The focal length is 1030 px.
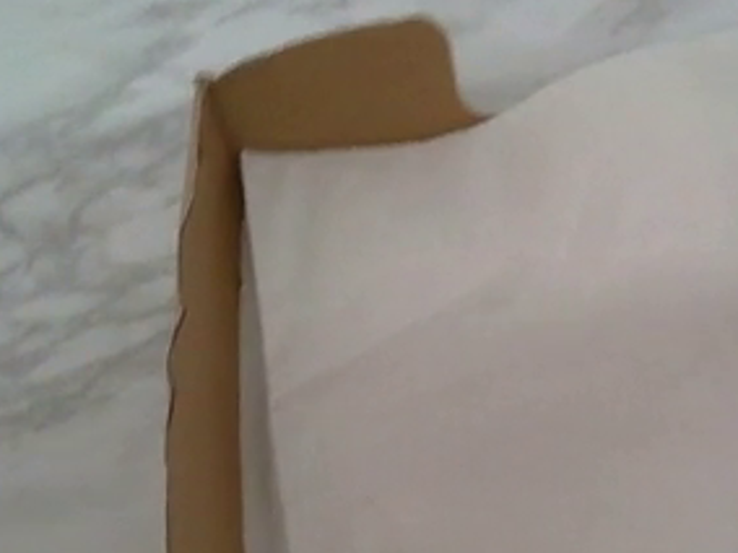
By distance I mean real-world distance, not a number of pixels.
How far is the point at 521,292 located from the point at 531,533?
2.46 inches

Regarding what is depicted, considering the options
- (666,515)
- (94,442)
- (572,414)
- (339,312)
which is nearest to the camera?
(666,515)

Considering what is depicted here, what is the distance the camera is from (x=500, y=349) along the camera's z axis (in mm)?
215

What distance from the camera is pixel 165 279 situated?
0.299m

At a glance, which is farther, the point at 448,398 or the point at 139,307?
the point at 139,307

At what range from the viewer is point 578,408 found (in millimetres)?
199

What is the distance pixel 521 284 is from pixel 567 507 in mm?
60

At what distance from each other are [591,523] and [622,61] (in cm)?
13.8

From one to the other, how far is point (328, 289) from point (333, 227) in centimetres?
2.2

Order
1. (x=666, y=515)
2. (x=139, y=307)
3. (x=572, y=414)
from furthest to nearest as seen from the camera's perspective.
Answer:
(x=139, y=307) → (x=572, y=414) → (x=666, y=515)

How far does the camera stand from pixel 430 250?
0.243 m

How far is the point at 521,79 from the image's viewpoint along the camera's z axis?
1.108 feet

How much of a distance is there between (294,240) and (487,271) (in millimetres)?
49

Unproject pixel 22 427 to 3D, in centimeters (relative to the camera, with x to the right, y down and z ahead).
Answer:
(-8.5, 3.8, 26.9)

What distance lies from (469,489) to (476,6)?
22.8 centimetres

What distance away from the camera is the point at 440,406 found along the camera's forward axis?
0.681ft

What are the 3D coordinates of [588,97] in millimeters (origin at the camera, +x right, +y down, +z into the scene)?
(56, -46, 265)

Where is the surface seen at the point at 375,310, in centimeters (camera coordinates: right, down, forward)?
(0.2, 0.8, 23.3)

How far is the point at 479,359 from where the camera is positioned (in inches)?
8.43

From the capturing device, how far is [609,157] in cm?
24.8

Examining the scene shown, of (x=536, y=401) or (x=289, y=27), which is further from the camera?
(x=289, y=27)

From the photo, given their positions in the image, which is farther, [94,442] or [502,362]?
[94,442]

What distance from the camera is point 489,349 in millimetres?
216
